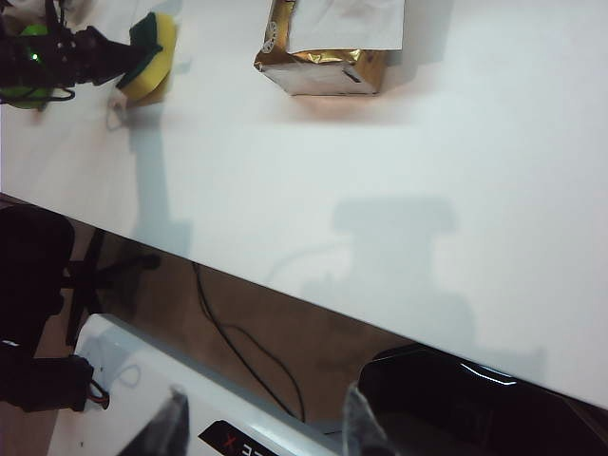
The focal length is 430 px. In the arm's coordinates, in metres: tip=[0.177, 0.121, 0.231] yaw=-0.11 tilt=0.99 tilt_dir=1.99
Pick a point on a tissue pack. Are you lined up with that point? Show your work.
Tissue pack: pixel (315, 71)
Spot straight below the gripper: (513, 366)
Gap right in the picture ~ -0.110 m
Gap up in the picture ~ 0.214 m
Picture right, in the arm's axes = (cos(yaw), sin(yaw)) = (cos(-0.11), sin(-0.11)) = (0.994, -0.110)
Picture up, in the arm's axes = (-sin(yaw), cos(yaw)) = (0.110, 0.994)
Move = gap right * picture right + gap up * picture up = -0.110 * (0.994, -0.110) + 0.214 * (0.110, 0.994) = (-0.086, 0.225) m
Target = tip + move = (0.177, 0.121) + (-0.086, 0.225) = (0.091, 0.346) m
Length of the move = sqrt((-0.086)**2 + 0.225**2) = 0.241 m
Lined up (within 0.02 m)? 0.241 >= 0.02, so no
